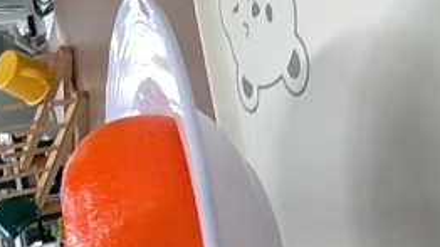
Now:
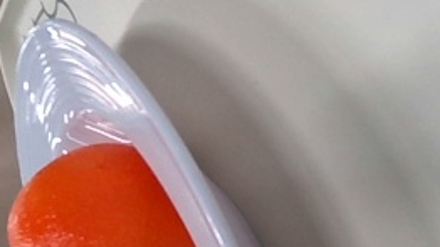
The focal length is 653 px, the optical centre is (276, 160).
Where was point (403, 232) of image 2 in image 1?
out of view
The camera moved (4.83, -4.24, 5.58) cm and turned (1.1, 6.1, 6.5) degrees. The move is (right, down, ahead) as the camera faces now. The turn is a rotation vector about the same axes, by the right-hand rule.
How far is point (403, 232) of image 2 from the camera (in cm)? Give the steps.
Match in image 1: out of view, so can't triangulate
Depth by eye ≈ 14.0 cm
